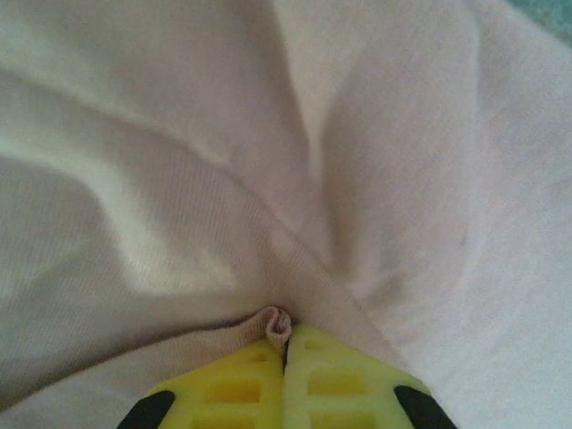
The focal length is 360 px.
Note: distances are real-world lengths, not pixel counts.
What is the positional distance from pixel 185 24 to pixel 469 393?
0.141 meters

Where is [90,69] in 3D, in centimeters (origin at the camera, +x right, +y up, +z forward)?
(-3.5, 2.6, 6.3)

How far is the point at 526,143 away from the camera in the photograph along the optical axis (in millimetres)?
85

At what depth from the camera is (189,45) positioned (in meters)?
0.064

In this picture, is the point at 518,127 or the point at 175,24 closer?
the point at 175,24

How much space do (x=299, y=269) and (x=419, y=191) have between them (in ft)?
0.112

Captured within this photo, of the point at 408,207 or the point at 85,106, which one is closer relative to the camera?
the point at 85,106

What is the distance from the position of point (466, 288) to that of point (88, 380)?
0.102m

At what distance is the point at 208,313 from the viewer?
0.272ft

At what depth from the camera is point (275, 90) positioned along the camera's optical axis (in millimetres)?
70

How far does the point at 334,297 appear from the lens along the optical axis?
0.094 meters

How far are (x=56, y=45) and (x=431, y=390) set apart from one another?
139mm

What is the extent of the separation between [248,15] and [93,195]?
4.5 cm

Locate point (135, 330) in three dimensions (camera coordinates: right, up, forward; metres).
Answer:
(-0.034, -0.026, 0.080)

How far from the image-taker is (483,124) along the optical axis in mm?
81

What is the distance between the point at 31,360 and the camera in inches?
3.07

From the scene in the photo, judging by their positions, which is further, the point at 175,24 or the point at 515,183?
the point at 515,183

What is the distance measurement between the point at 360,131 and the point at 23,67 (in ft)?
0.211

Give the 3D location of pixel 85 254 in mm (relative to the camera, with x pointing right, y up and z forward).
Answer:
(-41, -8, 72)

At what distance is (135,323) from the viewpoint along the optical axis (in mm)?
79

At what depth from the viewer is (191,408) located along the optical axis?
0.060 metres
